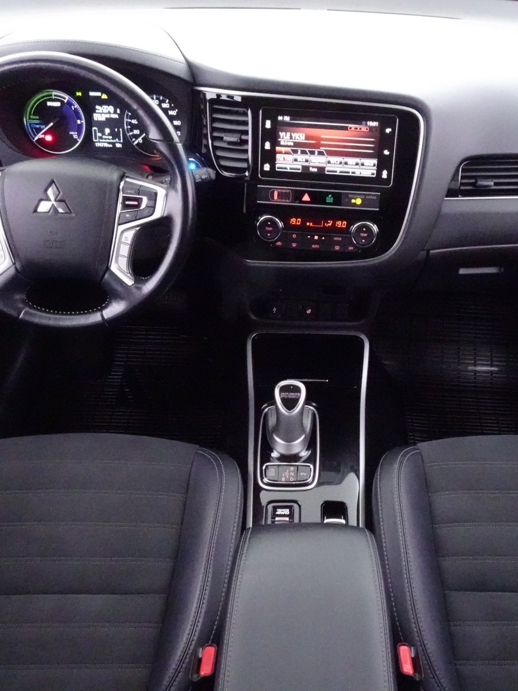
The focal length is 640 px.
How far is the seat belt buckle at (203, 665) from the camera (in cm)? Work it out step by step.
Opposite edges: (208, 644), (196, 681)
True size ~ 4.8 cm
Size in pixels = sqrt((208 - 196)**2 + (681 - 644)**2) = 39 px
Distance from the camera = focal length * true size / size in pixels = 640 * 4.8 / 39 = 78.8 cm
